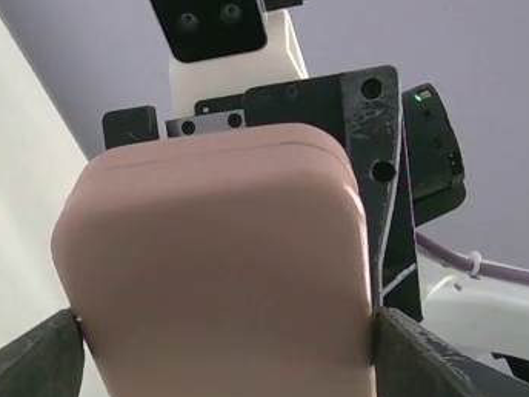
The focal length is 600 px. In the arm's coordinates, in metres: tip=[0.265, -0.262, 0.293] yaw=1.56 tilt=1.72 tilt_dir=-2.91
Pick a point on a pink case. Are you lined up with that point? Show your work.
Pink case: pixel (211, 251)
Spot straight below the gripper: (228, 320)
Error right in the image ≈ -0.022 m
Error up in the image ≈ -0.005 m (as if seen from straight overhead; perspective puts the point's pixel above the landing spot)
Image right, in the arm's axes = (cos(yaw), sin(yaw)) = (cos(1.56), sin(1.56)) = (0.011, 1.000)
Image up, in the arm's axes = (-sin(yaw), cos(yaw)) = (-1.000, 0.011)
Move = error right × image right + error up × image up = -0.022 × (0.011, 1.000) + (-0.005) × (-1.000, 0.011) = (0.005, -0.022) m
New position = tip + move = (0.265, -0.262) + (0.005, -0.022) = (0.270, -0.284) m
Distance to move = √(0.005² + (-0.022)²) = 0.023 m
Lined up (within 0.02 m)? 0.023 ≥ 0.02, so no
